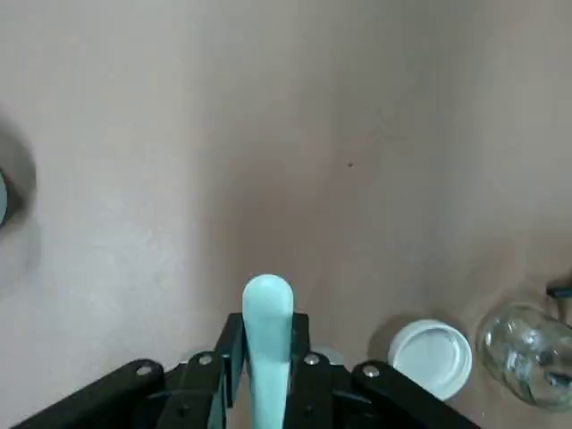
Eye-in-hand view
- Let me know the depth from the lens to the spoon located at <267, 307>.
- 144 mm
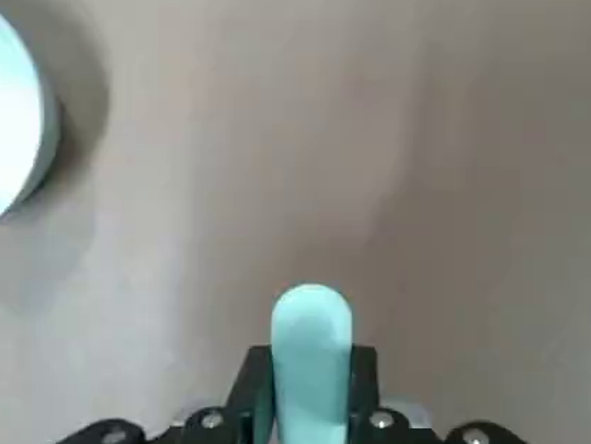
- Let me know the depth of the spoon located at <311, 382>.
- 145 mm
